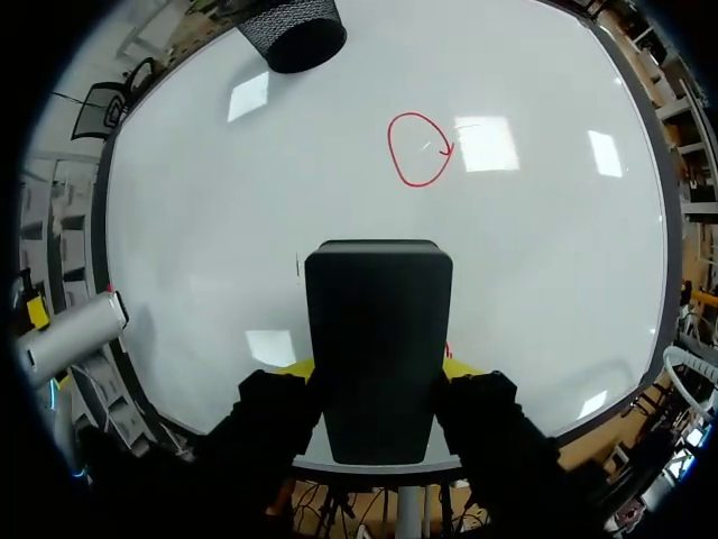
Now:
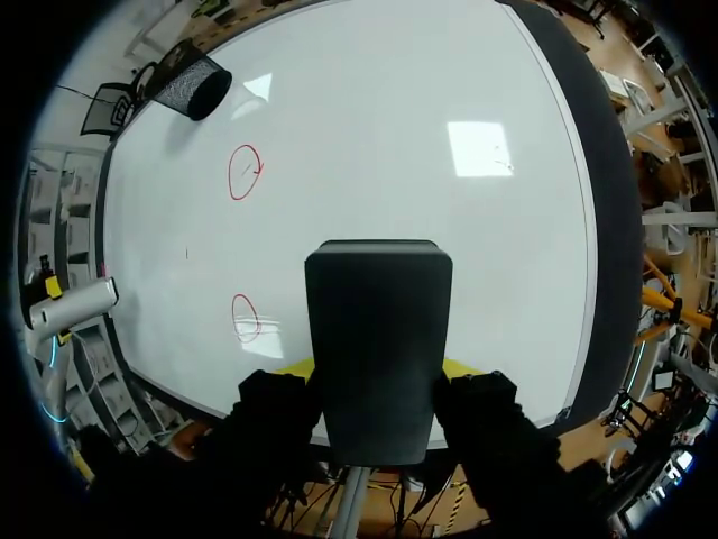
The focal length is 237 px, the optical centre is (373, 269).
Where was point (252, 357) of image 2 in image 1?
hidden
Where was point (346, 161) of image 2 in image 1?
[548, 165]
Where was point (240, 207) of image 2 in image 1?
[423, 197]
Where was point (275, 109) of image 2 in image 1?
[447, 80]
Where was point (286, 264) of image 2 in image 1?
[499, 275]
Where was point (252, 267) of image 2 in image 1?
hidden
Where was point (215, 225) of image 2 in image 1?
[372, 221]
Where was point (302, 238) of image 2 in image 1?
[517, 244]
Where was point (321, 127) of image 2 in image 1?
[515, 120]
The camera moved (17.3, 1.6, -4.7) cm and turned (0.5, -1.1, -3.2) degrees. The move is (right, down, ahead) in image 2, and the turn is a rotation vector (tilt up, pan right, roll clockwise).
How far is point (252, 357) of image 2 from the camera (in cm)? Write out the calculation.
Match in image 1: hidden, so can't triangulate
Depth ≈ 22.2 cm
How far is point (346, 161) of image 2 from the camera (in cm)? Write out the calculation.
Match in image 1: (548, 165)
Lens distortion: too large to triangulate
Depth ≈ 18.5 cm
